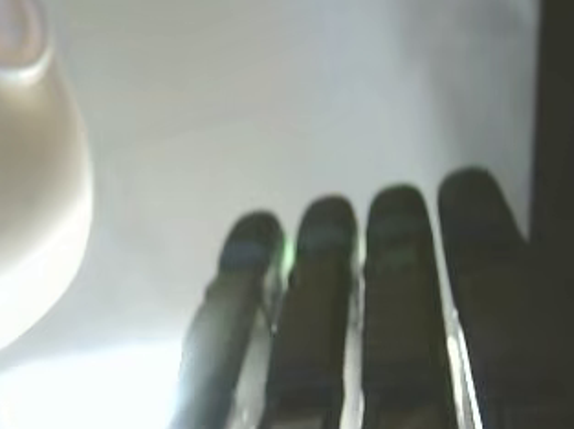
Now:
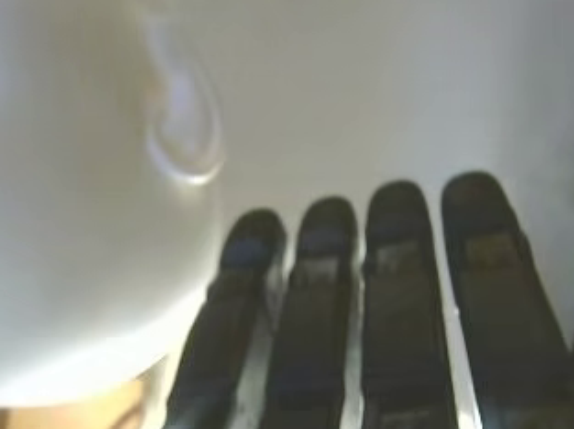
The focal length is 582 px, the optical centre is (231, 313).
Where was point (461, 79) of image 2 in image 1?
out of view
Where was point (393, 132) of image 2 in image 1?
[291, 40]
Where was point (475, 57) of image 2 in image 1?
out of view
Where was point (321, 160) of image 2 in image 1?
[225, 87]
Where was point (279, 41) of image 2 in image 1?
out of view
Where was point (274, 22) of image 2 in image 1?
out of view
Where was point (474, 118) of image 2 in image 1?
[368, 4]
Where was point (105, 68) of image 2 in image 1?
out of view
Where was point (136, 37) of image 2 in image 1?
out of view
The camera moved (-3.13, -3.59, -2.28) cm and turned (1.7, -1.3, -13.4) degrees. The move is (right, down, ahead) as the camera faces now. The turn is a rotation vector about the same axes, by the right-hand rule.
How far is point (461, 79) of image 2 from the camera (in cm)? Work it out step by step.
In image 1: out of view, so can't triangulate
Depth: about 47.5 cm
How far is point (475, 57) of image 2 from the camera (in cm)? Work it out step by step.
In image 1: out of view, so can't triangulate
Depth: about 46.9 cm
